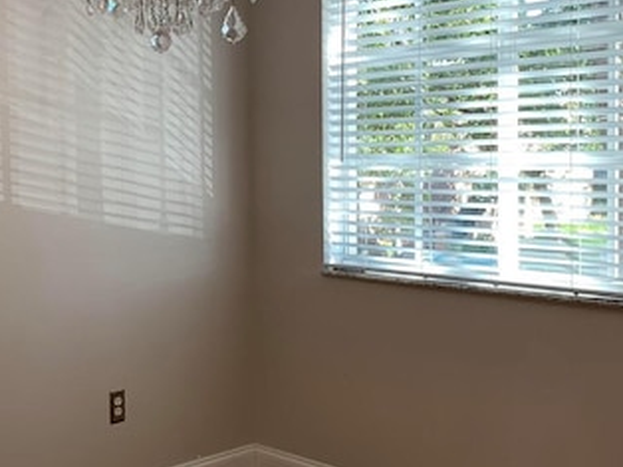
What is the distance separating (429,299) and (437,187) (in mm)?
392

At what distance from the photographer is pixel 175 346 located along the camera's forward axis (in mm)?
3590

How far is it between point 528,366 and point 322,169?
1045 mm

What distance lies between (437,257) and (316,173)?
1.97 ft

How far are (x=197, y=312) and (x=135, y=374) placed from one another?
0.37m

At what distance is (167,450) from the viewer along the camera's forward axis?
358 centimetres

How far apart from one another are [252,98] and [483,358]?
4.56ft

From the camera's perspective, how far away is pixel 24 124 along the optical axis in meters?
3.01

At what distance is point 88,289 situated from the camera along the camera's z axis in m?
3.26

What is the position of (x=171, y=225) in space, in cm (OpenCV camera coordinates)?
(-55, -3, 353)

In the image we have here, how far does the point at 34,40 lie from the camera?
303cm

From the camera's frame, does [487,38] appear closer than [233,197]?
Yes

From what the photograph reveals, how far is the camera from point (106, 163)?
3.28 meters

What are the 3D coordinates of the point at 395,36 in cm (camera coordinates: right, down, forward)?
(30, -71, 333)

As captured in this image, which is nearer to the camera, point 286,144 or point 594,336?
point 594,336

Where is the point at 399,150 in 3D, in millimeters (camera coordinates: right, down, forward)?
(312, -302, 3351)

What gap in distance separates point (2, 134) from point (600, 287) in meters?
1.96

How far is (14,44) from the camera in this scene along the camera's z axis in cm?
297

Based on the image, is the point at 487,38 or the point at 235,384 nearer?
the point at 487,38

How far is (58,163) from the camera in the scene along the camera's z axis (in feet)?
10.3

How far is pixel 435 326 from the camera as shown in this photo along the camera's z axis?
3309mm
